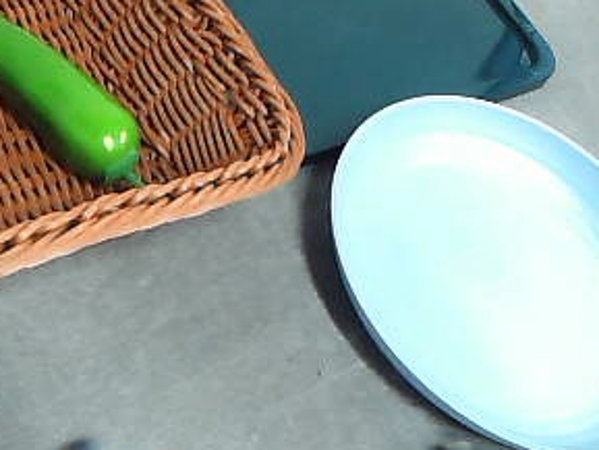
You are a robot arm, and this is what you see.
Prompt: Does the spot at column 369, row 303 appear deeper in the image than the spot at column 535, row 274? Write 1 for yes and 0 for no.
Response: 0

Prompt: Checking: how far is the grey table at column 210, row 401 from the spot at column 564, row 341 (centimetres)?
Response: About 18.9 centimetres.

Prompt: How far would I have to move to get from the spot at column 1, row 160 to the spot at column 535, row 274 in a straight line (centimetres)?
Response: About 26.4 centimetres, straight-line.

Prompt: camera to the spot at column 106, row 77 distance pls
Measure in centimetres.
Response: The depth is 41.5 centimetres.

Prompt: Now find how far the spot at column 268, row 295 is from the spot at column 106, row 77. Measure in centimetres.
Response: About 11.9 centimetres.

